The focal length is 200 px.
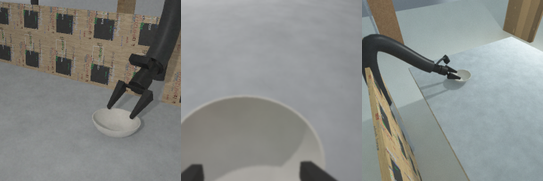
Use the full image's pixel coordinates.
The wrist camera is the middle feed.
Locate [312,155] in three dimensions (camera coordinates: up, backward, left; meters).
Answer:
(-0.057, -0.173, -0.037)

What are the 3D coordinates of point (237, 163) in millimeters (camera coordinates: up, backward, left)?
(-71, -187, 33)

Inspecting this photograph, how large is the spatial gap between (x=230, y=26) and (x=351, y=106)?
32.9 cm

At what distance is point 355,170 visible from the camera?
0.642 ft

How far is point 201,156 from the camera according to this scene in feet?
0.601

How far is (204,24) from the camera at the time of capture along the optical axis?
0.472 metres

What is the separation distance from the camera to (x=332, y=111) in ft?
0.863

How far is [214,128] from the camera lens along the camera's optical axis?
20.3 cm

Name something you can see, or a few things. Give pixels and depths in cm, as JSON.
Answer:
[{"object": "bowl", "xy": [244, 161], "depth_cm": 19.0}]

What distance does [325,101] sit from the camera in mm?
278

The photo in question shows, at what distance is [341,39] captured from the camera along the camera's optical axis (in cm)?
45.8

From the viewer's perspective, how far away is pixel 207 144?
19.4cm
